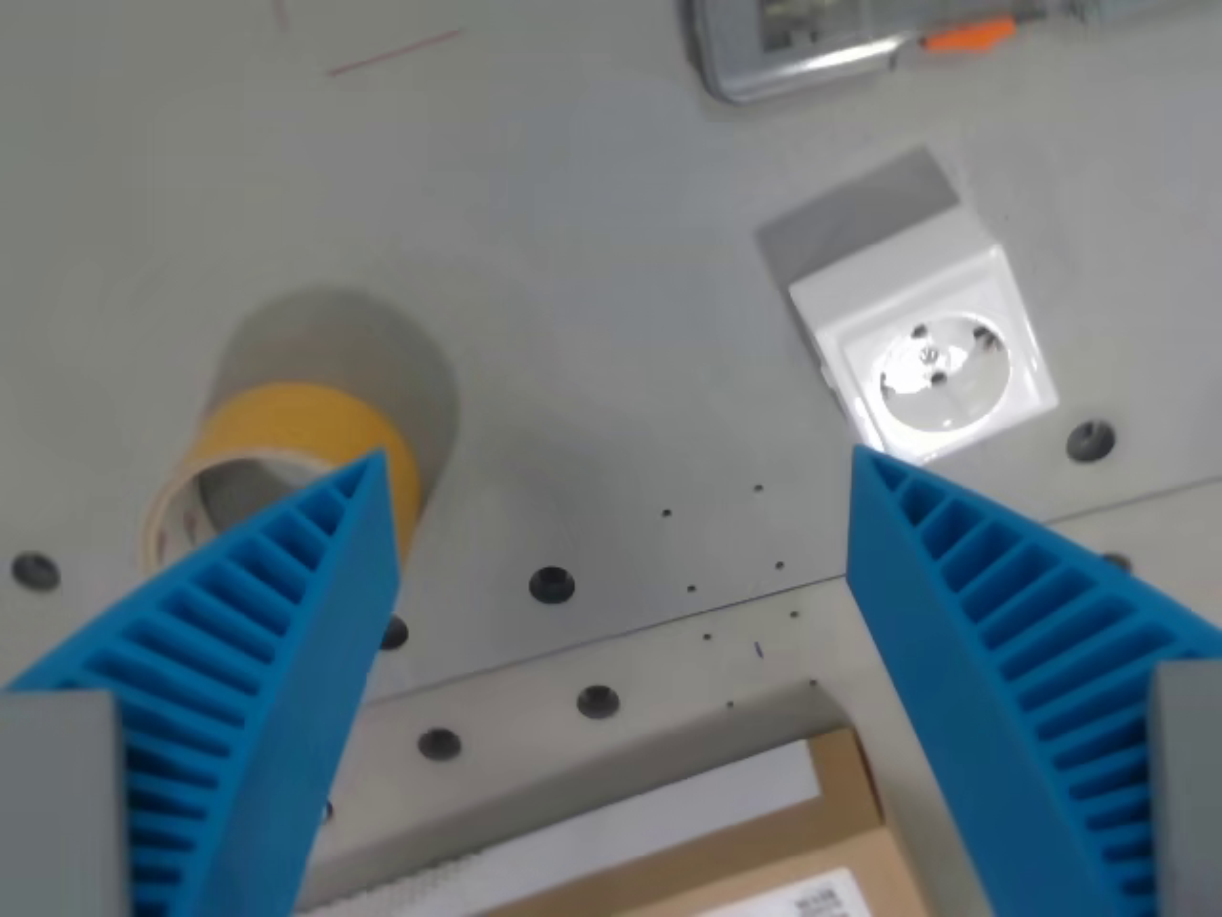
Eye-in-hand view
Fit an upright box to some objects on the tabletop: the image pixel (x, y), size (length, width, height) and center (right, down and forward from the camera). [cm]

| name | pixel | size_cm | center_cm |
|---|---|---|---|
| white power socket | [927, 342] | [6.2, 6.1, 5.1] | [10.2, -4.0, 38.5] |

